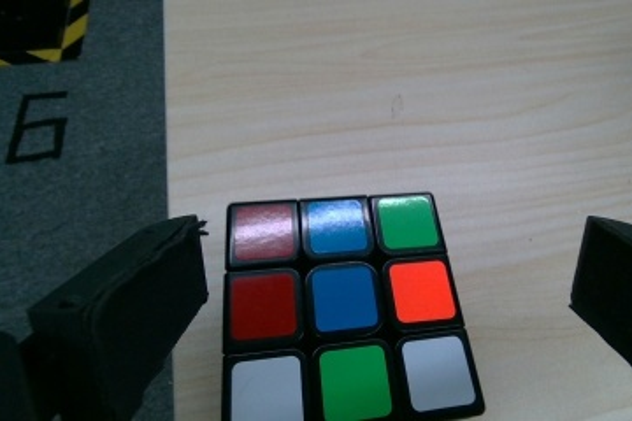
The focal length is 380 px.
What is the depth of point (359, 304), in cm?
9.1
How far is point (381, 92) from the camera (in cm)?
20.1
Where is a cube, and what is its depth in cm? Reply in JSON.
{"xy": [350, 307], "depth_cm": 9.1}
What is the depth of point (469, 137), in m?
0.192
